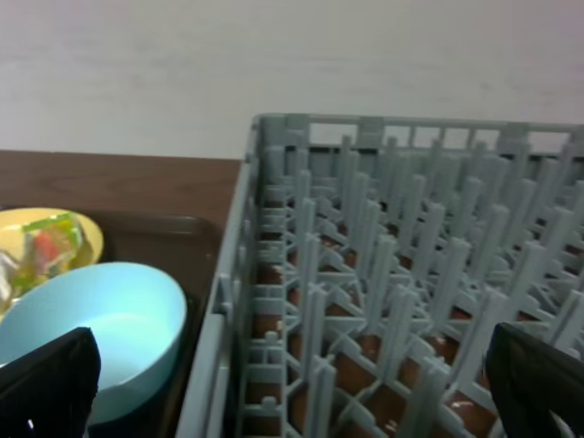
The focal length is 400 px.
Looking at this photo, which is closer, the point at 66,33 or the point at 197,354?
the point at 197,354

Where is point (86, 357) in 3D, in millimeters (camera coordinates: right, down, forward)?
(-48, 32, 90)

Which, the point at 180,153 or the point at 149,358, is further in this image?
the point at 180,153

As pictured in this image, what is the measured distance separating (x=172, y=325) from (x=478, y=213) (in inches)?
14.32

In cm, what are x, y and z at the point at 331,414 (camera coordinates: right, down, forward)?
(2.5, 12.3, 24.9)

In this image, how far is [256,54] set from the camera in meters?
0.544

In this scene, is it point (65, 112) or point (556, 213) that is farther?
point (65, 112)

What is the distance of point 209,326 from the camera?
7.46 inches

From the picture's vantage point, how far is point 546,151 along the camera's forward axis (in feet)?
1.706

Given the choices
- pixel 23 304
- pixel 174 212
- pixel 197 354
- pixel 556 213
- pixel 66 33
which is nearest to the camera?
pixel 197 354

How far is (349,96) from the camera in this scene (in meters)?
0.570

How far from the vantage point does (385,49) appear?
1.768ft

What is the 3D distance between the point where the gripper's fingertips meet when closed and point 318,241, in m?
0.180

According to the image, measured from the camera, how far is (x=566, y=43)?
530 millimetres

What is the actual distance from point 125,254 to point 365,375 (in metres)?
0.253

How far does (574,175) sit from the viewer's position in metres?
0.518

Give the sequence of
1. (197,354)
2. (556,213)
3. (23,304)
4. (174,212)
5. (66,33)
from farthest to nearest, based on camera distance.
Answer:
(66,33)
(174,212)
(556,213)
(23,304)
(197,354)

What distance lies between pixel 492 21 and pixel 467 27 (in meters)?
0.031

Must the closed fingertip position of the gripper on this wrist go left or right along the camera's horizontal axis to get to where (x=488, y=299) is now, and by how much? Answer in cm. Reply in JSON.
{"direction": "right", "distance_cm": 11.8}

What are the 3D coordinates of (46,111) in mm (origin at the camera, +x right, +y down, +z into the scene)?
(-372, -164, 587)

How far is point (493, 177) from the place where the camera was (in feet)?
1.553

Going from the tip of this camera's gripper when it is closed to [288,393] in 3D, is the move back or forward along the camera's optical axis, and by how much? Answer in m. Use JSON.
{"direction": "forward", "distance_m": 0.159}

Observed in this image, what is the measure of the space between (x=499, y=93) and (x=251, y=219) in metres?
0.439

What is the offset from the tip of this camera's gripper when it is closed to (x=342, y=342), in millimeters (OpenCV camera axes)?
(39, 55, 193)

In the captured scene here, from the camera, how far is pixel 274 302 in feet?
1.069

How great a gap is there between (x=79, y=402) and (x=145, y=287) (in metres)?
0.221

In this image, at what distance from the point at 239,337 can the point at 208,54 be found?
1.427 ft
